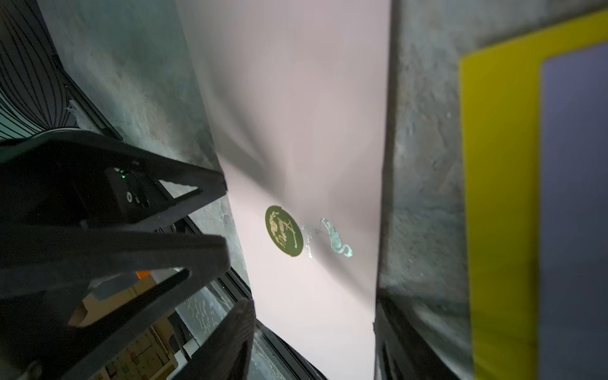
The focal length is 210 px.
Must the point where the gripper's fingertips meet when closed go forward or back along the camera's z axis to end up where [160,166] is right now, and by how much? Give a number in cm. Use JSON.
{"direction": "forward", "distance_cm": 3.5}

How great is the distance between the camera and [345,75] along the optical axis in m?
0.064

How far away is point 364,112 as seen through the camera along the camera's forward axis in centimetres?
6.5

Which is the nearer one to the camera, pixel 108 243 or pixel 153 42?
pixel 108 243

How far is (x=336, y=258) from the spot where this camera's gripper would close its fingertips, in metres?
0.024

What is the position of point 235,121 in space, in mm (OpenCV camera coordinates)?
(-37, -31, 106)

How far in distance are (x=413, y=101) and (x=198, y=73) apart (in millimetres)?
106

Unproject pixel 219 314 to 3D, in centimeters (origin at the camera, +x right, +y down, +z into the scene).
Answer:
(-11.5, 15.0, 27.1)

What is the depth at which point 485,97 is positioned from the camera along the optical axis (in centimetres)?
4.9

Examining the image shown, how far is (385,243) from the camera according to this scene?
0.080 meters

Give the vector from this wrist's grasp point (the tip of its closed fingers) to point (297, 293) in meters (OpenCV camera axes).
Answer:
(-0.008, 0.012, 0.041)

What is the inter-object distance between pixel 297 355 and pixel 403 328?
143 mm

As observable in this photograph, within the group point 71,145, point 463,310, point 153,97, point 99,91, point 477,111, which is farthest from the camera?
point 99,91

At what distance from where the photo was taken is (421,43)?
0.050m

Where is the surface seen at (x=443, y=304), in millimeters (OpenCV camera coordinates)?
(48, 39, 76)

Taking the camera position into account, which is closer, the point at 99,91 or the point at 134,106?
the point at 134,106

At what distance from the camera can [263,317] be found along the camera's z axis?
0.189m

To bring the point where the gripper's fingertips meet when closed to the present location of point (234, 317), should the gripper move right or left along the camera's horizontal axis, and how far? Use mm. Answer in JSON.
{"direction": "left", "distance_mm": 30}

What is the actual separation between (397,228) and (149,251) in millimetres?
95

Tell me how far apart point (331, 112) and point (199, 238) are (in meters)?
0.077

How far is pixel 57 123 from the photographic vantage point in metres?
0.379

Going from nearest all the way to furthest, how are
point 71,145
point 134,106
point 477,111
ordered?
point 477,111 → point 71,145 → point 134,106

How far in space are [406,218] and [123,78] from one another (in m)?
0.245

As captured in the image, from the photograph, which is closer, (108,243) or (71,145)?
(108,243)

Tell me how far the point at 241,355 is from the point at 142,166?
4.46 inches

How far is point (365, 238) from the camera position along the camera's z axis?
85mm

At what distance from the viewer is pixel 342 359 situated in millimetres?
135
